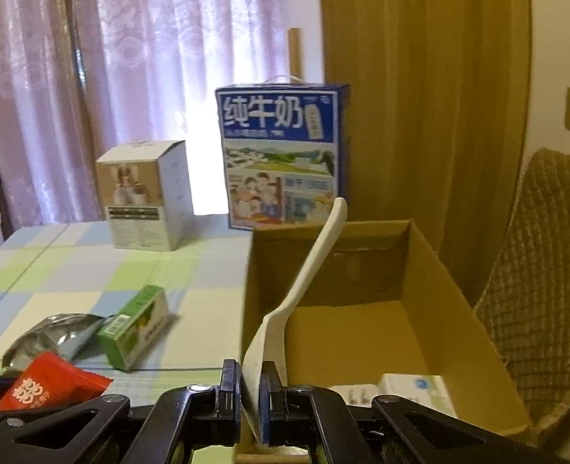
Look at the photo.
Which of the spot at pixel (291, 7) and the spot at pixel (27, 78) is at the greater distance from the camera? The spot at pixel (27, 78) is the more distant one.
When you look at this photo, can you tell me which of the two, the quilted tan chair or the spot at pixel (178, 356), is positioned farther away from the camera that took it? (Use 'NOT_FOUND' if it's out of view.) The quilted tan chair is the farther one.
